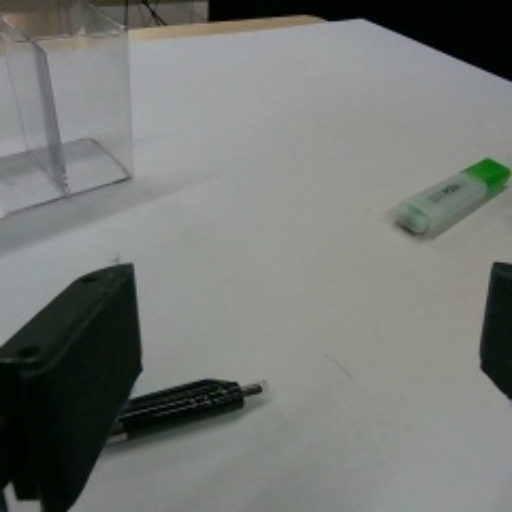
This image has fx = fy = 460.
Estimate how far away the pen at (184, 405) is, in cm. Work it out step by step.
True size ≈ 1.2 cm
Edges: (179, 387), (188, 420)
Apparent size = sqrt((188 - 179)^2 + (420 - 387)^2) = 34 px
Depth = focal length * true size / apparent size = 460 * 1.2 / 34 = 16.2 cm
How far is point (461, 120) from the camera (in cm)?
43.2
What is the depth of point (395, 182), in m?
0.327
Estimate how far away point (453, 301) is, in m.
0.242
